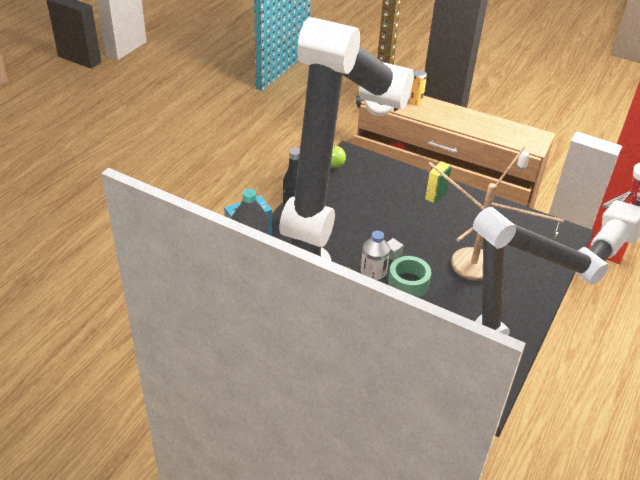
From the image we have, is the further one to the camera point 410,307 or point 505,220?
point 505,220

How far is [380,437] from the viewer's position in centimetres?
150.1

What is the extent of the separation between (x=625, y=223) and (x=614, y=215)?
29 millimetres

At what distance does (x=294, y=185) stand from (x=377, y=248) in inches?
11.37

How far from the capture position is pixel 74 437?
2615mm

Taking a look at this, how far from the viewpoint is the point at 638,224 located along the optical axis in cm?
166.7

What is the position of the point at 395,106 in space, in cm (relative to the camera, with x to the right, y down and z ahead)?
(18.1, -32.0, 188.0)

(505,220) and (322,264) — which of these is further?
(505,220)

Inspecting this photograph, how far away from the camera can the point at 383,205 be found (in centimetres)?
221.1

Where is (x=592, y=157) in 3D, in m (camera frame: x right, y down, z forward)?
(1.001, -0.303, 2.880)

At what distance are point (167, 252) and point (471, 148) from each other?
1790mm

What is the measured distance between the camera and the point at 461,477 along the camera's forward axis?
1.444m

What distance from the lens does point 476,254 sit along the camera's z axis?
200.5 centimetres

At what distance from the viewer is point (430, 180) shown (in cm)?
197.3

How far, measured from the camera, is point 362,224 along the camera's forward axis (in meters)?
2.147

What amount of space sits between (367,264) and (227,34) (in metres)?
3.101

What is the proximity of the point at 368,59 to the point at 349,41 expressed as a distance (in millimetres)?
131

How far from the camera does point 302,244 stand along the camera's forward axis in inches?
74.98

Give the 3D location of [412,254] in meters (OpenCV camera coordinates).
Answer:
(0.244, 0.038, 2.067)

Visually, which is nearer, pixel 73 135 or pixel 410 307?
pixel 410 307

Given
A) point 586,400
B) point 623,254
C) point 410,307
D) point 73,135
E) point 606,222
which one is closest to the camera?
point 410,307

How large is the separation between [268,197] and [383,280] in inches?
65.52

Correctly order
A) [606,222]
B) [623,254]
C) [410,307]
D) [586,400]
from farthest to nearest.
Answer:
[623,254]
[586,400]
[606,222]
[410,307]
